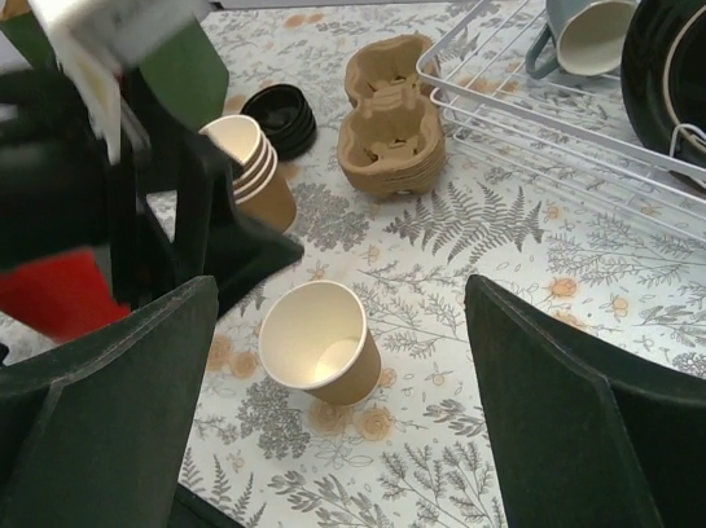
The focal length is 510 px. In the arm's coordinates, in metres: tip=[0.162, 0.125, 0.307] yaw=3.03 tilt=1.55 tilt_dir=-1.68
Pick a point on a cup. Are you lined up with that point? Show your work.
Cup: at (319, 350)
Spot straight below the gripper: (481, 489)
Gap right in the image: about -0.127 m
Gap up in the image: about 0.125 m
Image right, in the arm's axes = (cos(yaw), sin(yaw)) = (cos(3.03), sin(3.03)) = (-0.994, 0.111)
Image up, in the arm's axes = (-sin(yaw), cos(yaw)) = (-0.111, -0.994)
Move = gap right * image right + gap up * image up = -0.127 * (-0.994, 0.111) + 0.125 * (-0.111, -0.994) = (0.112, -0.138) m
Target = tip + move = (0.162, 0.125) + (0.112, -0.138) = (0.274, -0.013) m
Distance to move = sqrt(0.112^2 + (-0.138)^2) = 0.178 m
Lined up (within 0.02 m)? 0.178 >= 0.02, so no
